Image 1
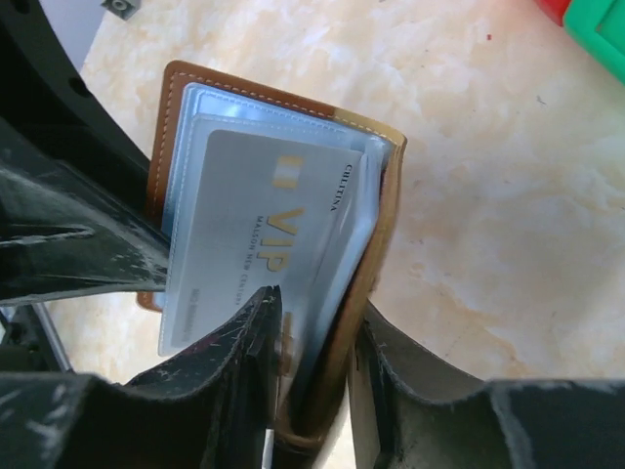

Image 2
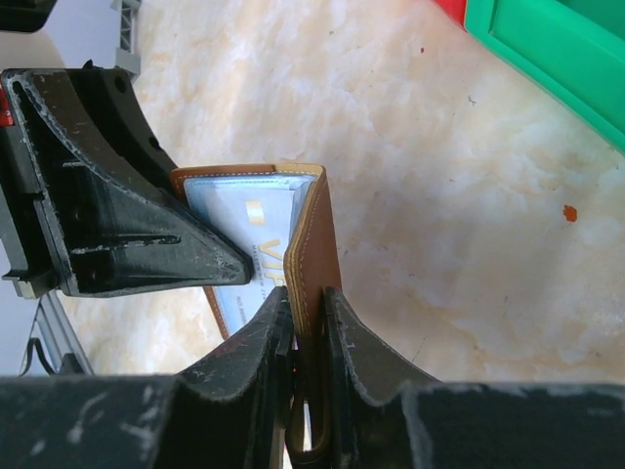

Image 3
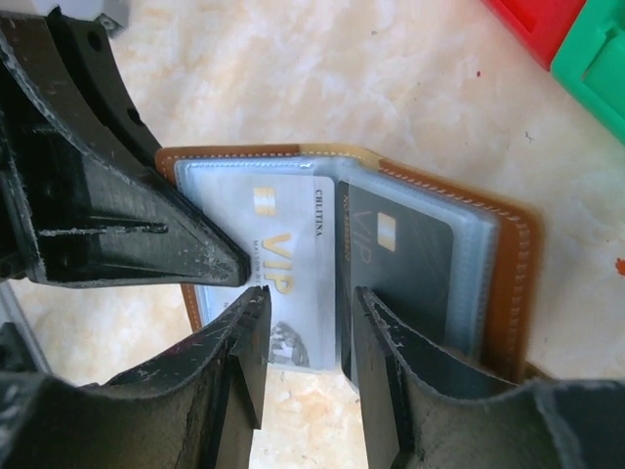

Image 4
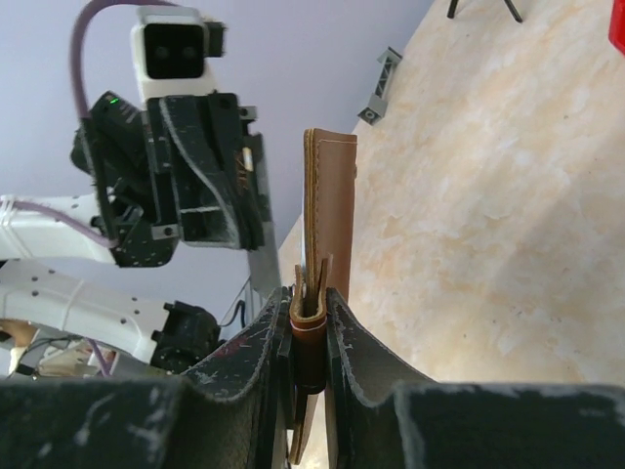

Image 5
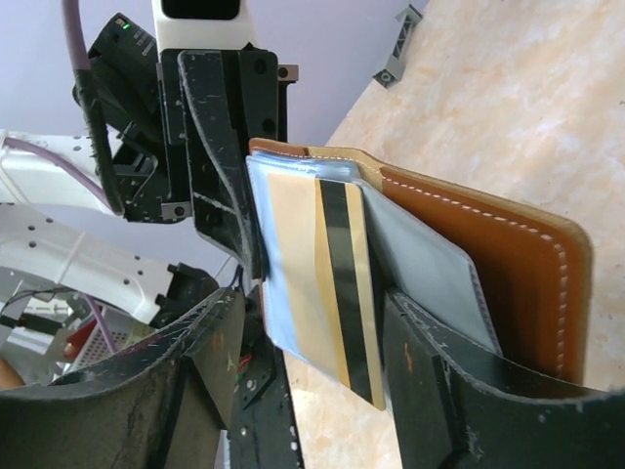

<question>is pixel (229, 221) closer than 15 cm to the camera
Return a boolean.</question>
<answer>false</answer>
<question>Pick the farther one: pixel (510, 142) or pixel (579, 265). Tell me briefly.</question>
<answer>pixel (510, 142)</answer>
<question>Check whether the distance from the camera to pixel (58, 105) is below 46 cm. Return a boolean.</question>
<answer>false</answer>
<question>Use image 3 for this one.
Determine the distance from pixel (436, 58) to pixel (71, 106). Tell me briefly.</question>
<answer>That's roughly 19.3 cm.</answer>
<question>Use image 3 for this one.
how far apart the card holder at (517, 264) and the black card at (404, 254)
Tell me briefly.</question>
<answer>Just about 3.3 cm.</answer>
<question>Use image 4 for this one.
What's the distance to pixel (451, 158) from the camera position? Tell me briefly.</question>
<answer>It's roughly 42.4 cm from the lens.</answer>
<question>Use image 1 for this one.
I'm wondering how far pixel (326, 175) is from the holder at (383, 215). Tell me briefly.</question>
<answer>It comes to 2.1 cm.</answer>
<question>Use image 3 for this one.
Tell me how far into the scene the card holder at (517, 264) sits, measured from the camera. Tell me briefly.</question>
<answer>Looks like 9.7 cm.</answer>
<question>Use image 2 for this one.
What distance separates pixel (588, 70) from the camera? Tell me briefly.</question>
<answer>About 13.2 cm.</answer>
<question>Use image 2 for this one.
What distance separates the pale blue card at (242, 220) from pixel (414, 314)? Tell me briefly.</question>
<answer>Around 9.7 cm.</answer>
